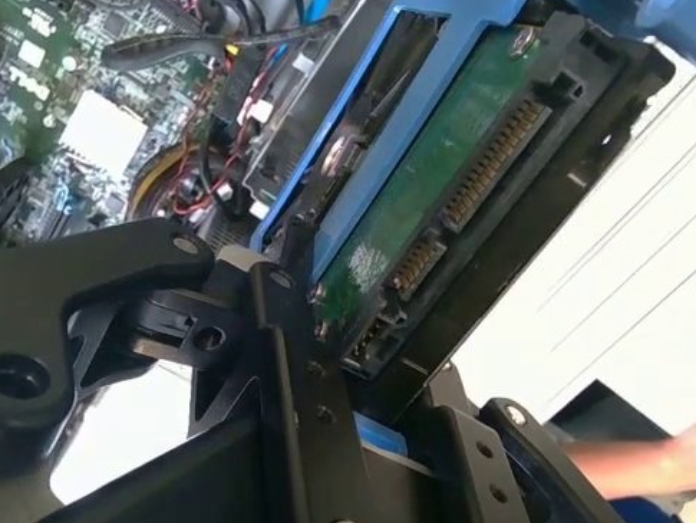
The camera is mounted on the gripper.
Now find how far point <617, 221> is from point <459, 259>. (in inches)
15.0in
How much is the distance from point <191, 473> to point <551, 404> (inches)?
19.9in
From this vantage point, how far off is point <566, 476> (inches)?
4.2in
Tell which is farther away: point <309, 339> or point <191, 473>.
point <309, 339>
